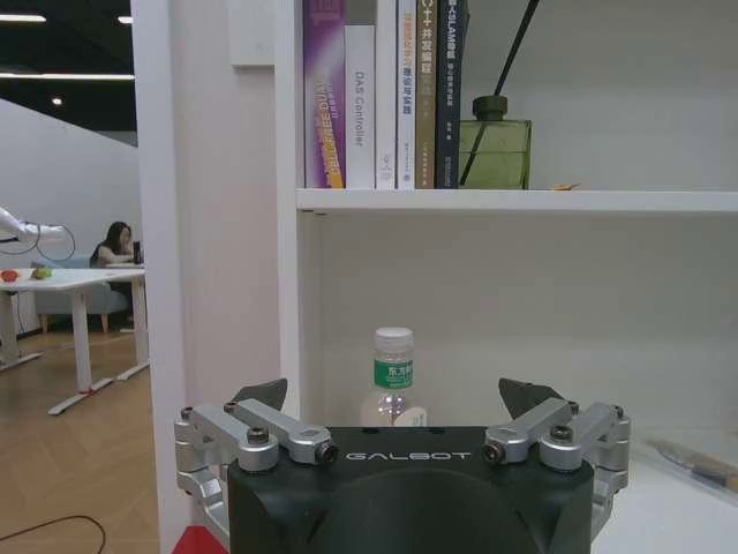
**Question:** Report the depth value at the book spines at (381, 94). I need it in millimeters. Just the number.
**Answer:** 461

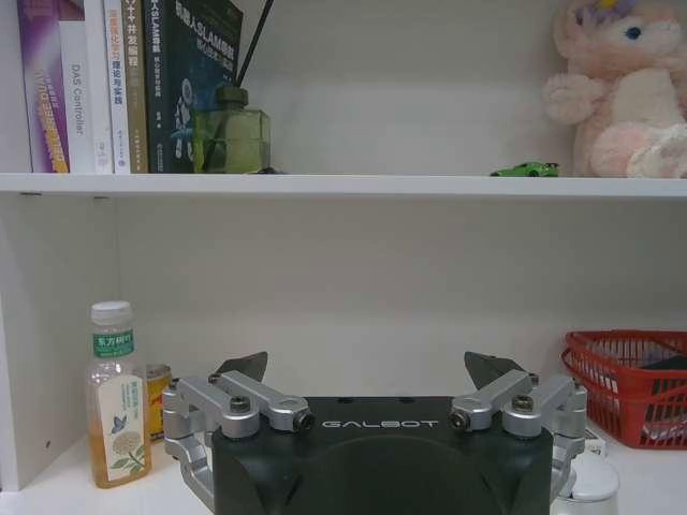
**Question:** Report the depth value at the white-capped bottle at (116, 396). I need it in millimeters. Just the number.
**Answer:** 460

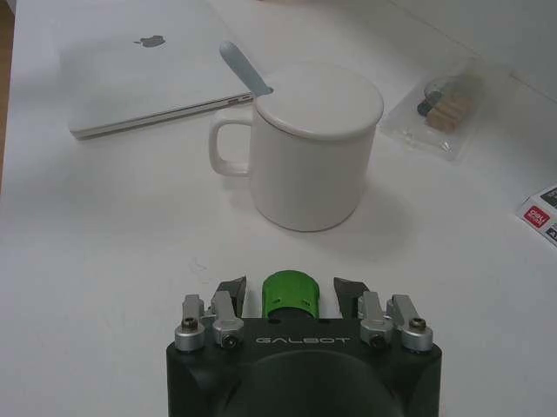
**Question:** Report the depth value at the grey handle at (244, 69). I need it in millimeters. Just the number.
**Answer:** 207

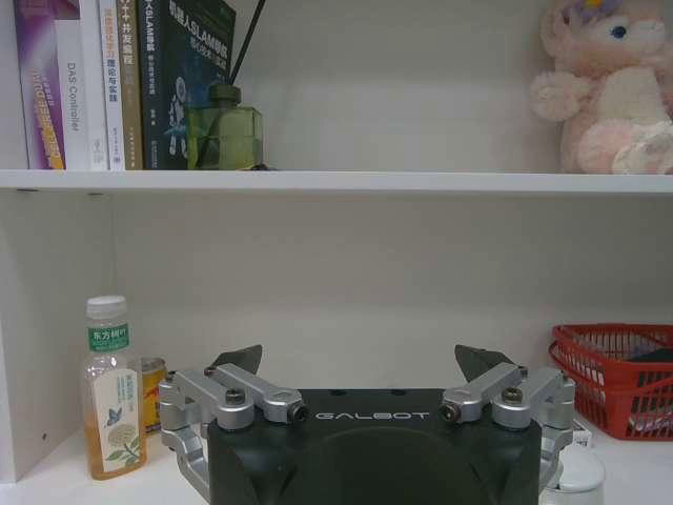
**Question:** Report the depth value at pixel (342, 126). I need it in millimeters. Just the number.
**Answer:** 650

